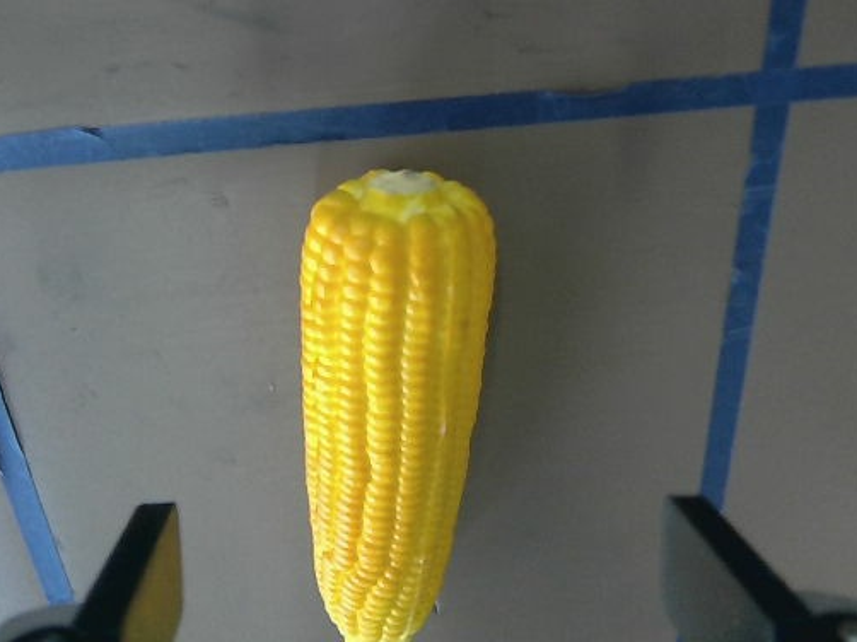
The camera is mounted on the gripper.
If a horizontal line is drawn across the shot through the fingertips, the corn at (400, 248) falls above it.
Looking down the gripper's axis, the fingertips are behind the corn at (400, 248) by 1.6 inches.
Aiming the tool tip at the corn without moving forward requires 0.0 inches left and 2.0 inches up.
